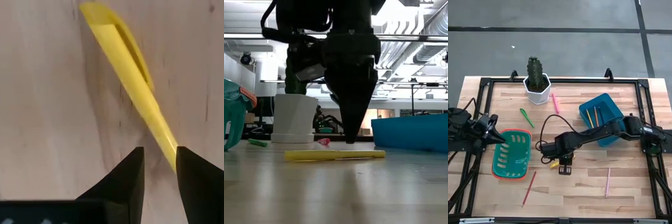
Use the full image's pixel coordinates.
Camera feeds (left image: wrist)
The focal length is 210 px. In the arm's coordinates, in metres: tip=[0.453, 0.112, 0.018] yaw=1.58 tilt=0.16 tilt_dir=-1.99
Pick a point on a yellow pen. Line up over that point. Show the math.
Yellow pen: at (128, 66)
Spot straight below the gripper: (164, 144)
Gap right in the image ≈ -0.020 m
Gap up in the image ≈ 0.043 m
Image right, in the arm's axes = (cos(yaw), sin(yaw)) = (cos(1.58), sin(1.58)) = (-0.009, 1.000)
Image up, in the arm's axes = (-sin(yaw), cos(yaw)) = (-1.000, -0.009)
Move = gap right × image right + gap up × image up = -0.020 × (-0.009, 1.000) + 0.043 × (-1.000, -0.009) = (-0.043, -0.020) m
Target = tip + move = (0.453, 0.112) + (-0.043, -0.020) = (0.410, 0.092) m
Length of the move = √((-0.043)² + (-0.020)²) = 0.047 m
Lined up before moving (within 0.02 m)? 0.047 ≥ 0.02, so no
